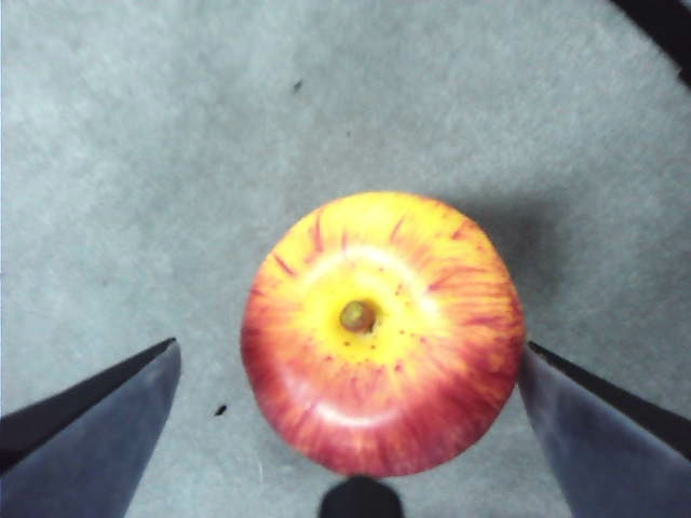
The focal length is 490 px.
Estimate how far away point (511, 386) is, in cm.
10.5
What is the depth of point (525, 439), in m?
0.157
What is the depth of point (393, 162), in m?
0.171
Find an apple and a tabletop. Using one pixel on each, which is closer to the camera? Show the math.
Apple: at (381, 332), depth ≈ 10.3 cm
Tabletop: at (162, 162), depth ≈ 18.0 cm
Comparison: 10.3 < 18.0
Answer: apple
